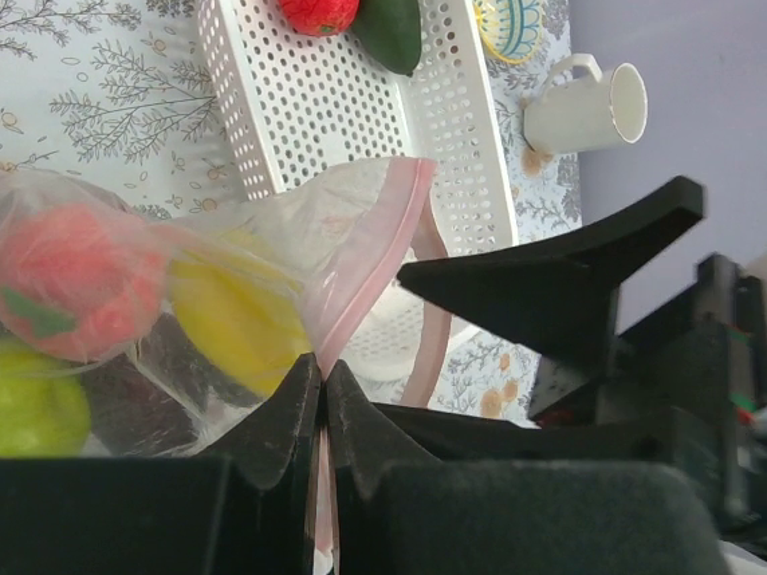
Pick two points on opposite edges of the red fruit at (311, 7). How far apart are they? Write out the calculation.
Real size ≈ 5.7 cm
Endpoints: (282, 7), (357, 7)
Size in the image = 357 − 282 = 75 px
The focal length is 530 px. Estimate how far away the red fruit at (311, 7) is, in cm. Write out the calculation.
Distance = focal length × real size ÷ size in the image = 530 × 5.7 ÷ 75 = 40.3 cm
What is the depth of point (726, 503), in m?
0.11
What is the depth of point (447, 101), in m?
0.48
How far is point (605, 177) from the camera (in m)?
0.73
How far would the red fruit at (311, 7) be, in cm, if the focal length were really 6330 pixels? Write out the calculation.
Distance = focal length × real size ÷ size in the image = 6330 × 5.7 ÷ 75 = 481.1 cm
